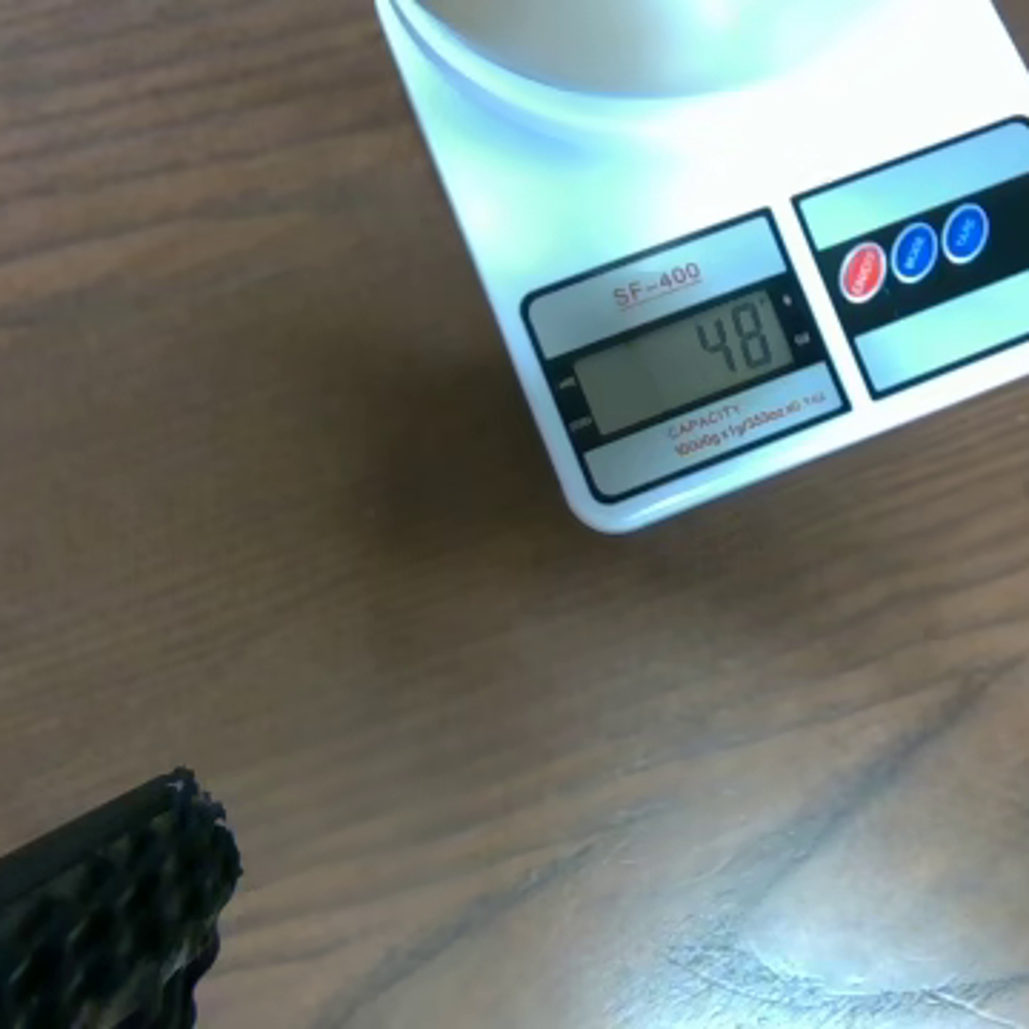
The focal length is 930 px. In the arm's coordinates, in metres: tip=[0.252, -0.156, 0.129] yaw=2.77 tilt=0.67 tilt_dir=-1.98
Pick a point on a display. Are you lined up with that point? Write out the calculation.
Display: pixel (701, 355)
Going straight down, the gripper lands at: (631, 769)
Error right in the picture ≈ 0.015 m
Error up in the picture ≈ 0.099 m
Picture right, in the arm's axes = (cos(yaw), sin(yaw)) = (cos(2.77), sin(2.77)) = (-0.932, 0.363)
Picture up, in the arm's axes = (-sin(yaw), cos(yaw)) = (-0.363, -0.932)
Move = error right * picture right + error up * picture up = 0.015 * (-0.932, 0.363) + 0.099 * (-0.363, -0.932) = (-0.050, -0.087) m
Goal = tip + move = (0.252, -0.156) + (-0.050, -0.087) = (0.202, -0.243) m
Distance to move = sqrt((-0.050)^2 + (-0.087)^2) = 0.100 m
Lined up (within 0.02 m)? 0.100 >= 0.02, so no
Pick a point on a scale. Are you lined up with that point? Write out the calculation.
Scale: pixel (793, 252)
Going straight down, the gripper lands at: (631, 769)
Error right in the picture ≈ 0.038 m
Error up in the picture ≈ 0.126 m
Picture right, in the arm's axes = (cos(yaw), sin(yaw)) = (cos(2.77), sin(2.77)) = (-0.932, 0.363)
Picture up, in the arm's axes = (-sin(yaw), cos(yaw)) = (-0.363, -0.932)
Move = error right * picture right + error up * picture up = 0.038 * (-0.932, 0.363) + 0.126 * (-0.363, -0.932) = (-0.081, -0.104) m
Goal = tip + move = (0.252, -0.156) + (-0.081, -0.104) = (0.171, -0.260) m
Distance to move = sqrt((-0.081)^2 + (-0.104)^2) = 0.132 m
Lined up (within 0.02 m)? 0.132 >= 0.02, so no
